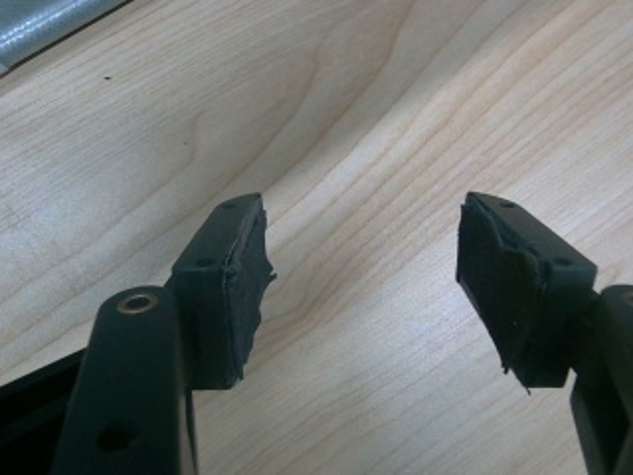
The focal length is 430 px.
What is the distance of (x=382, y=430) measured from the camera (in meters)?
0.146

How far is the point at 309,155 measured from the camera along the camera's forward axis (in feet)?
0.503

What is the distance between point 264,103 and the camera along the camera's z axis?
154mm

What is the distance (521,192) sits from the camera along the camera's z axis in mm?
157

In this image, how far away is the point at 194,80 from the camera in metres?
0.153

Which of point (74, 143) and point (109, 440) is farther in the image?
point (74, 143)

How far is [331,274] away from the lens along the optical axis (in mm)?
150

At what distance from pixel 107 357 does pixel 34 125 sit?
12.0cm

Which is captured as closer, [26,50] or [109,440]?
[109,440]

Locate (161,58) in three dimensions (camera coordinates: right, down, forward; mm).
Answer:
(-54, -63, 153)

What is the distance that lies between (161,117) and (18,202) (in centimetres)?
5.4

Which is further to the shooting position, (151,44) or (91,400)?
(151,44)

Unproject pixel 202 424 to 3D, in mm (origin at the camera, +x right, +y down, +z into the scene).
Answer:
(-37, 62, 143)

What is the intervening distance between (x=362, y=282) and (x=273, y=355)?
0.129ft

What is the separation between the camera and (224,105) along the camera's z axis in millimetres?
153

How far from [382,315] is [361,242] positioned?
27 mm

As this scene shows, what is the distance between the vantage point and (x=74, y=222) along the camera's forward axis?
0.146 meters

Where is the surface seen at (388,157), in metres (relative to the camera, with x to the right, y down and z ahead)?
(0.026, -0.029, 0.155)

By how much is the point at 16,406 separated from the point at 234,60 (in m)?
0.126

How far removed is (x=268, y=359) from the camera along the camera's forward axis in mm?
146

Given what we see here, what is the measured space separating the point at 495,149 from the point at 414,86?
0.039 metres
